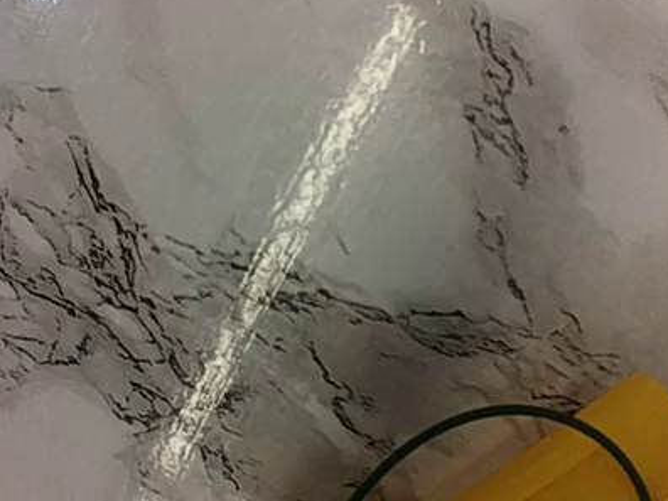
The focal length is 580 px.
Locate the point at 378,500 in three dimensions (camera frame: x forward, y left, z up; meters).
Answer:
(0.138, -0.011, -0.063)

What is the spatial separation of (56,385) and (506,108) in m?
0.14

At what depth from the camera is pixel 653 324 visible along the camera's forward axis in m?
0.13

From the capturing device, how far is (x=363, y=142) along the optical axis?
0.13 m

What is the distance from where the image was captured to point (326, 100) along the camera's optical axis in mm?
131

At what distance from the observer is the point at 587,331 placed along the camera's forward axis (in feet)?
0.43

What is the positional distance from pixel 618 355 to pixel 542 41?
3.08 inches

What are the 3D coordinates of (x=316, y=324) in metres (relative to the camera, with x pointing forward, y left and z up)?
(0.136, 0.004, -0.017)

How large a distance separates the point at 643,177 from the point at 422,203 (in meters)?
0.06

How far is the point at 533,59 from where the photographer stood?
0.13m

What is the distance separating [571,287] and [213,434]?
9.5 centimetres

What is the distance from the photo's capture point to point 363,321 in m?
0.14

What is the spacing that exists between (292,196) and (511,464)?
7.6cm

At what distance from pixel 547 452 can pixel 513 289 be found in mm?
40

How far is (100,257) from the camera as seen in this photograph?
0.14 m

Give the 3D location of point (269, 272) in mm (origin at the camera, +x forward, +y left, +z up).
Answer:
(135, 15, -5)

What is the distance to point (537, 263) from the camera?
0.13m

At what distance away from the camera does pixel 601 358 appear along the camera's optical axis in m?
0.13

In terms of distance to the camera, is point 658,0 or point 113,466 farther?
point 113,466
